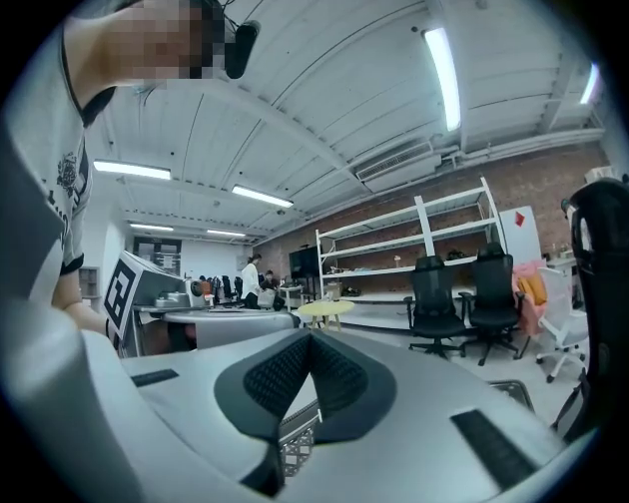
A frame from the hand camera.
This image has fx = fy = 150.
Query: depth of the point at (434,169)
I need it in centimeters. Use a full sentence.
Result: The distance between the lens and the point at (434,169) is 177.3 centimeters.
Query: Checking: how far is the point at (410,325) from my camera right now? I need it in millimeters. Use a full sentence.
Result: From the lens, the point at (410,325) is about 1233 millimeters away.
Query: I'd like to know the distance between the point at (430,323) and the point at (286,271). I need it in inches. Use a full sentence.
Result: The distance from the point at (430,323) to the point at (286,271) is 144.2 inches.
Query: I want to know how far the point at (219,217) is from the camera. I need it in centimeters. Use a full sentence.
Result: In this image, the depth of the point at (219,217) is roughly 334.1 centimeters.
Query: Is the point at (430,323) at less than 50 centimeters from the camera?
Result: no
